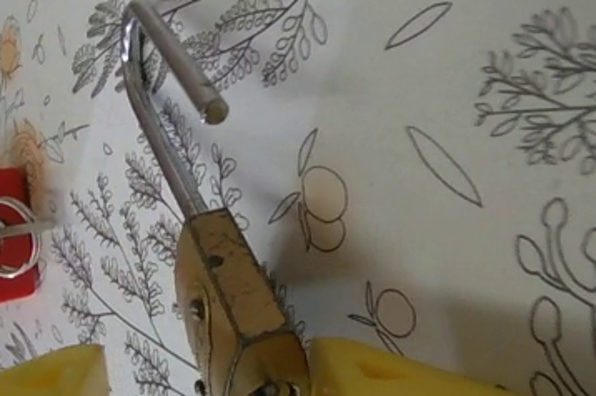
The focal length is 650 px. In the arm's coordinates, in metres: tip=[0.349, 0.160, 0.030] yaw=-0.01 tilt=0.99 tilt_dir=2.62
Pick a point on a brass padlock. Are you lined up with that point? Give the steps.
Brass padlock: at (232, 301)
Where the gripper would land if it went straight down: (211, 373)
Gap right in the image ≈ 0.007 m
Gap up in the image ≈ 0.012 m
Image right, in the arm's axes = (cos(yaw), sin(yaw)) = (cos(-0.01), sin(-0.01)) = (1.000, -0.010)
Image up, in the arm's axes = (-sin(yaw), cos(yaw)) = (0.010, 1.000)
Move = gap right * image right + gap up * image up = 0.007 * (1.000, -0.010) + 0.012 * (0.010, 1.000) = (0.007, 0.012) m
Goal = tip + move = (0.349, 0.160) + (0.007, 0.012) = (0.356, 0.172) m
Length of the move = sqrt(0.007^2 + 0.012^2) = 0.014 m
Lined up (within 0.02 m)? 0.014 < 0.02, so yes
